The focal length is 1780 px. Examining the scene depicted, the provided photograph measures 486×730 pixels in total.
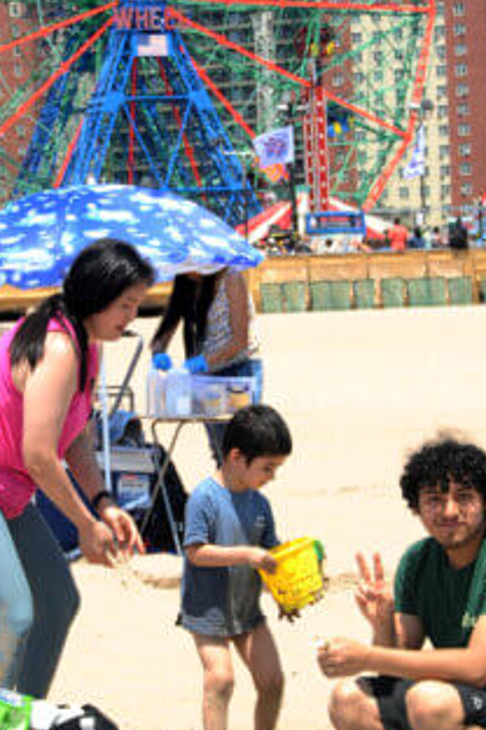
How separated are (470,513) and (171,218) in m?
4.20

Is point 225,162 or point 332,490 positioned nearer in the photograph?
point 332,490

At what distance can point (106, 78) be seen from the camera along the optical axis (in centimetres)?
4151

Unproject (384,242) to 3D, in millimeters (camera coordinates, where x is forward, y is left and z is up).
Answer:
(40467, -3183, 2773)

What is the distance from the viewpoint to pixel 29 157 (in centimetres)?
4361

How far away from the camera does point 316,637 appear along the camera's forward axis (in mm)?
6047

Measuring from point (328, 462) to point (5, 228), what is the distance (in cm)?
293

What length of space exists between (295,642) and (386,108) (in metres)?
40.4

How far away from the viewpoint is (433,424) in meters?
11.9

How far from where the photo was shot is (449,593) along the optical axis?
4009mm

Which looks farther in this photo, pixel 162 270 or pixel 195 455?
pixel 195 455

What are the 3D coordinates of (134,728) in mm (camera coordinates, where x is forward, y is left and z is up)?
(4977, 304, -1016)

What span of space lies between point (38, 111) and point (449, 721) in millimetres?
42150

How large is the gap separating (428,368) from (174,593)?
9583 mm

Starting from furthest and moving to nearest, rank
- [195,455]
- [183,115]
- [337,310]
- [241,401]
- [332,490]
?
[183,115] → [337,310] → [195,455] → [332,490] → [241,401]

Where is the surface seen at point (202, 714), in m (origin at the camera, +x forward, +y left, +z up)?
(4.81, 0.11, -0.94)

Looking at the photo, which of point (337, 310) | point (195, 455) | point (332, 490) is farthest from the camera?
point (337, 310)

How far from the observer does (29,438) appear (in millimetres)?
3936

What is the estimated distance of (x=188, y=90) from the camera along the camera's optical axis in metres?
42.4

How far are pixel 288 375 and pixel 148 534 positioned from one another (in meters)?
8.55

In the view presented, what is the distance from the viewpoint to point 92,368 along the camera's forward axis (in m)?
4.12

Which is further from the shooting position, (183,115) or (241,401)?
(183,115)

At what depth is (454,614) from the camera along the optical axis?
4.00m
